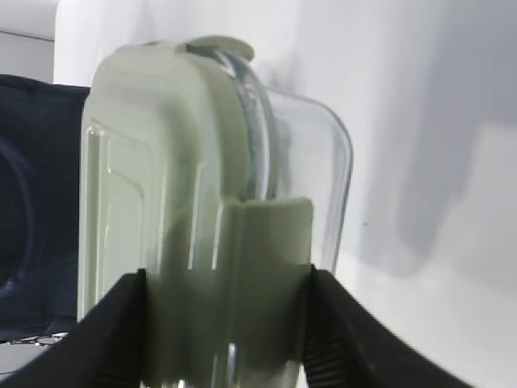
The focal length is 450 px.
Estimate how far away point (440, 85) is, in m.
0.178
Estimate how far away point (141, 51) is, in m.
0.123
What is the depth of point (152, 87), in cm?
11.2
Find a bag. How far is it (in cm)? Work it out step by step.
Pixel: (7, 131)
Endpoints: (11, 76), (11, 340)
Size in the image = 340 − 76 = 264 px
True size ≈ 22.9 cm
Depth = focal length × true size / size in the image = 450 × 22.9 / 264 = 39.0 cm
